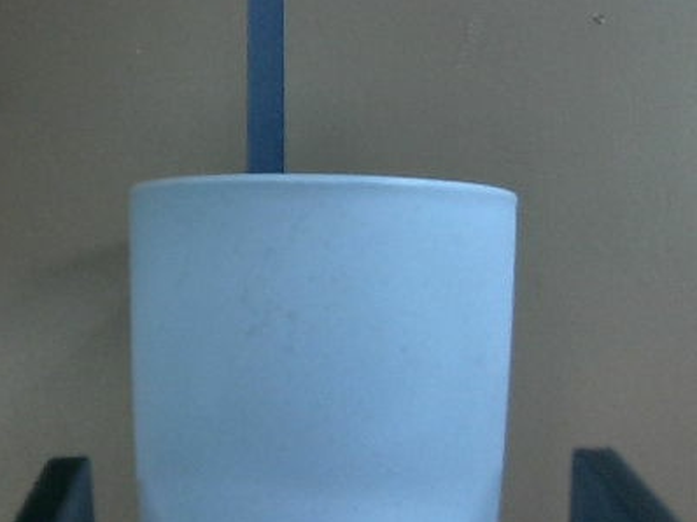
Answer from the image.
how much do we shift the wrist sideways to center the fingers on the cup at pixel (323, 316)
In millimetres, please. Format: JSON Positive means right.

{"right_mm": -3}

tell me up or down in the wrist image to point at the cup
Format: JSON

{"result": "up"}

